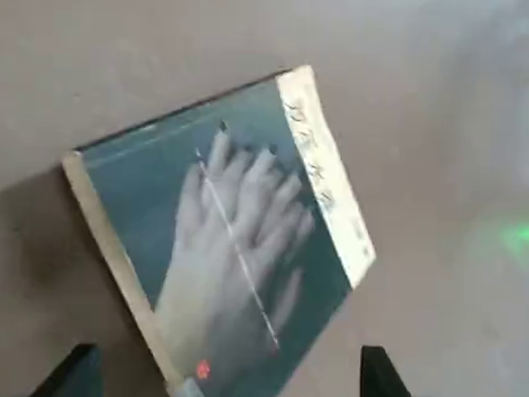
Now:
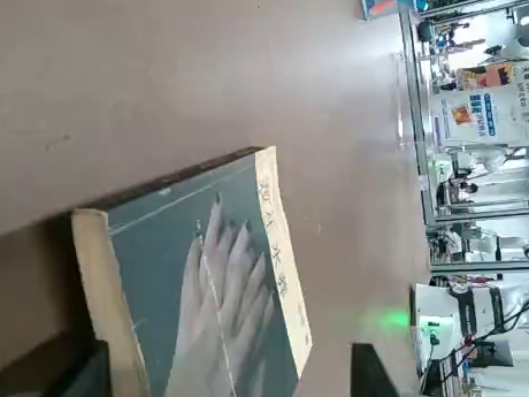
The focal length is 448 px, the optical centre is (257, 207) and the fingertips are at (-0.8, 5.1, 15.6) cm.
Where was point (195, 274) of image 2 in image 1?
[195, 194]
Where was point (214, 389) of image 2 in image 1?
[227, 291]
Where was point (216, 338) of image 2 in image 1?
[228, 250]
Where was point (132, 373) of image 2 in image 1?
[127, 276]
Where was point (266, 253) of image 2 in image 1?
[300, 172]
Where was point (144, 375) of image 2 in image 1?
[134, 278]
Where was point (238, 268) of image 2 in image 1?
[257, 188]
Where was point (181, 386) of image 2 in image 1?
[181, 287]
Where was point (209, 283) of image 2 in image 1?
[215, 202]
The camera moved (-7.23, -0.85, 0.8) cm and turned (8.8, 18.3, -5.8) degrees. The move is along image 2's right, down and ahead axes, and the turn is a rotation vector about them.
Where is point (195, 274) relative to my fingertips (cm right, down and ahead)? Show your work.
Match in image 1: (195, 194)
Lens distortion: small
Corrected for the turn = (195, 194) rotated by (-8.8, -18.3, 5.8) degrees = (34, 251)
Disparity in x = 34 - 195 = -161 px
Pixels from centre = 34 - 257 = -223 px
Depth = (focal length · move right - pixels from centre · move ahead) / disparity = (448 · (-7.23) - (-223) · 0.8) / (-161) = (-3239.04 - (-178.4)) / (-161) = -3060.64 / (-161) = 19.0 cm
Right of the camera = (x - centre x) · depth / focal length = (195 - 257) · 19.0 / 448 = -2.6 cm
Down from the camera = (y - centre y) · depth / focal length = (274 - 207) · 19.0 / 448 = 2.8 cm
From the fingertips = (right, down, depth) - fingertips = (-2.6, 2.8, 19.0) - (-0.8, 5.1, 15.6) = (-1.8, -2.3, 3.4) cm
Between the fingers? no
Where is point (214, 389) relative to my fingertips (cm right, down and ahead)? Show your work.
Match in image 1: (227, 291)
Lens distortion: small
Corrected for the turn = (227, 291) rotated by (-8.8, -18.3, 5.8) degrees = (56, 364)
Disparity in x = 56 - 214 = -158 px
Pixels from centre = 56 - 257 = -201 px
Depth = (focal length · move right - pixels from centre · move ahead) / disparity = (448 · (-7.23) - (-201) · 0.8) / (-158) = (-3239.04 - (-160.8)) / (-158) = -3078.24 / (-158) = 19.5 cm
Right of the camera = (x - centre x) · depth / focal length = (214 - 257) · 19.5 / 448 = -1.9 cm
Down from the camera = (y - centre y) · depth / focal length = (389 - 207) · 19.5 / 448 = 7.9 cm
From the fingertips = (right, down, depth) - fingertips = (-1.9, 7.9, 19.5) - (-0.8, 5.1, 15.6) = (-1.1, 2.8, 3.9) cm
Between the fingers? no
